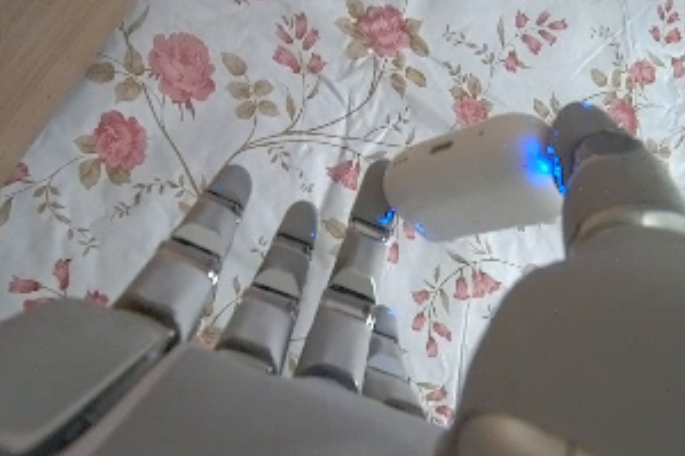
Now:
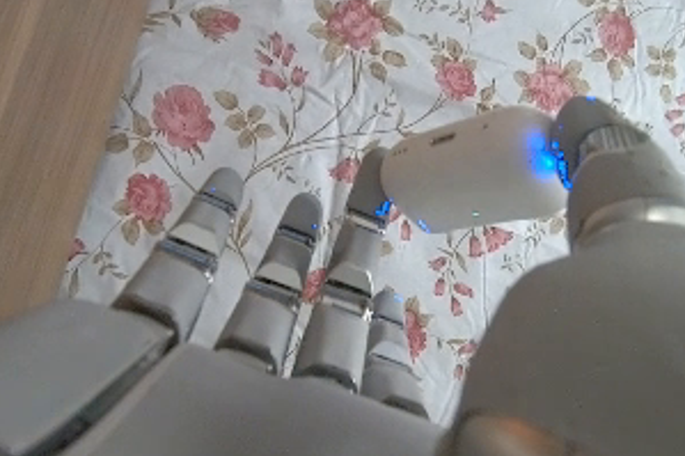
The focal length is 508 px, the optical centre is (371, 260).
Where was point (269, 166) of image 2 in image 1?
[264, 145]
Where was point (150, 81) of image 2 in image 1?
[155, 20]
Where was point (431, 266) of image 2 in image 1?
[414, 298]
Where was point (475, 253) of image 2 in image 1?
[460, 295]
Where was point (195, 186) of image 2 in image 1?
[177, 145]
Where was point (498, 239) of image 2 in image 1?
[485, 286]
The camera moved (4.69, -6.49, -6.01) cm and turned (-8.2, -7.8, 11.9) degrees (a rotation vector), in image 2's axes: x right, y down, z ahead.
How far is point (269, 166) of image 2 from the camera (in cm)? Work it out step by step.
Same point in image 1: (264, 145)
Lens distortion: small, but non-square pixels can throw off triangulation
Depth ≈ 56.3 cm
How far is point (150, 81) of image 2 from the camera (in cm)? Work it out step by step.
Same point in image 1: (155, 20)
Lens distortion: small, but non-square pixels can throw off triangulation
Depth ≈ 54.0 cm
